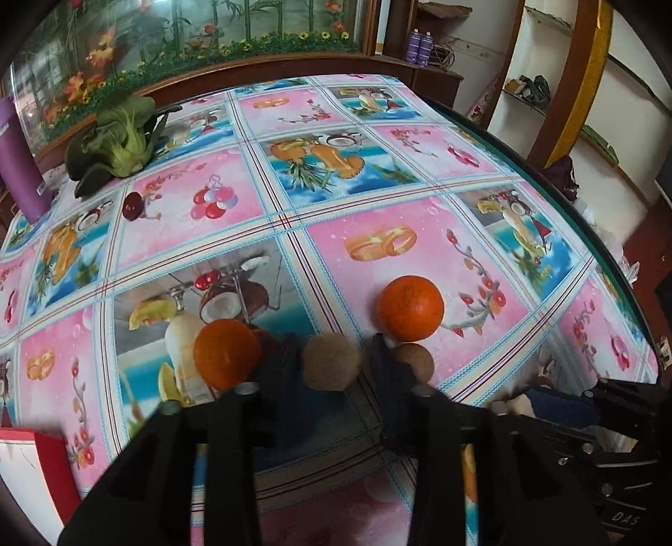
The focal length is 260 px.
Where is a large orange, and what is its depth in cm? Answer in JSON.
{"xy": [410, 309], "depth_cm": 11.5}
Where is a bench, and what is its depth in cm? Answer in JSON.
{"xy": [420, 168], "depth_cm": 23.5}
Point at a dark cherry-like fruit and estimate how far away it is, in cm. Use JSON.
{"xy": [132, 206], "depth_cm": 16.5}
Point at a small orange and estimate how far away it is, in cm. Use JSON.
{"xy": [227, 353], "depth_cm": 9.5}
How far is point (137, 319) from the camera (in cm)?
12.4
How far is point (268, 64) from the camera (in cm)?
79.4
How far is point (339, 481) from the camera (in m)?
0.090
